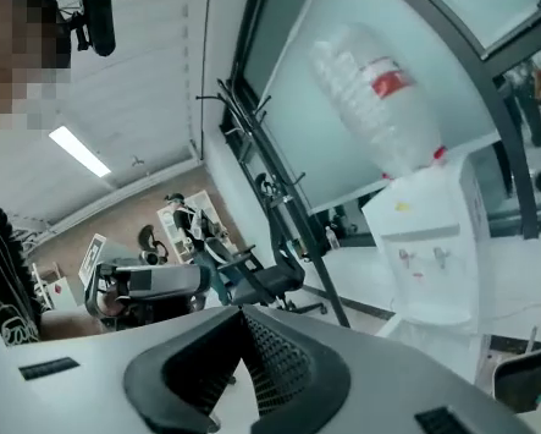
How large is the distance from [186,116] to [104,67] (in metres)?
1.550

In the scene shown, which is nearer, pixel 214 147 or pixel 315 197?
pixel 315 197

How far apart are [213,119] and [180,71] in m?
0.955

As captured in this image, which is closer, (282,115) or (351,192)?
(351,192)

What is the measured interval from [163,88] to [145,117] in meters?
0.526

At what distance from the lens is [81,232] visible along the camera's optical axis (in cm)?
257.8

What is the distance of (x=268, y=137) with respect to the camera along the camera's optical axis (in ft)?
6.554

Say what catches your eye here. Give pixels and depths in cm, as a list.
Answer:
- bottle (371, 102): 42.2 cm

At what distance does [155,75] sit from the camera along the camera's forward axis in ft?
4.964

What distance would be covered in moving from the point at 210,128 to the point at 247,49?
1.565 m

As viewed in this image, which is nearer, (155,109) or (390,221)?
(390,221)

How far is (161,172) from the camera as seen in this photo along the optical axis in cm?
312.4

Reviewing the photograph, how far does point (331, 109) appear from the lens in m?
1.179

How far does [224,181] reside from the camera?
121.36 inches

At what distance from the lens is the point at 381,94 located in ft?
1.309

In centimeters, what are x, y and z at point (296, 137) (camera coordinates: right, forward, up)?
(24.9, 162.9, 72.8)

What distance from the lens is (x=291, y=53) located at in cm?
114.3

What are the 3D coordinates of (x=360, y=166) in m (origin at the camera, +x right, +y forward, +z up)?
(0.637, 1.227, 0.344)
